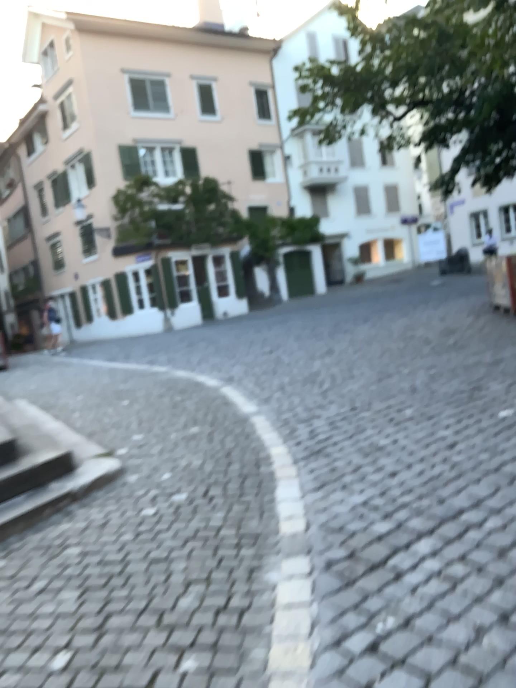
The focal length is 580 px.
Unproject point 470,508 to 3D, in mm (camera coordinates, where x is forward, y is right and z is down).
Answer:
(2871, 1058, 849)

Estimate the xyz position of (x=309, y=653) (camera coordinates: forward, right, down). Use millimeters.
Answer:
(1969, 178, 1076)

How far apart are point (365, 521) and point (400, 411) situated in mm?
2072

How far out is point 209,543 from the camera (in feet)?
9.51

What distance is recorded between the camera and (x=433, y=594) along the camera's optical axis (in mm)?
2211

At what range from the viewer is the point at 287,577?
8.13 ft

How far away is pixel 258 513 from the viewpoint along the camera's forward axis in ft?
10.5

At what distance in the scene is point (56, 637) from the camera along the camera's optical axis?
7.33 feet

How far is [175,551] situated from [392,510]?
1122mm

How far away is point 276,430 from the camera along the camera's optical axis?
16.0ft

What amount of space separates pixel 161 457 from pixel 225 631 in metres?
2.34

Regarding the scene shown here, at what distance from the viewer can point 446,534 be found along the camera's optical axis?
8.66 ft

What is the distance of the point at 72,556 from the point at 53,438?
173 cm

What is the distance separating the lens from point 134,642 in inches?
84.5

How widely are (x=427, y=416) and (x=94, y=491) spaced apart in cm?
257

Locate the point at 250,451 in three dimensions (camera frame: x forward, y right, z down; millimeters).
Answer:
(4371, -51, 868)

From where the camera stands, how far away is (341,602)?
2.25 m
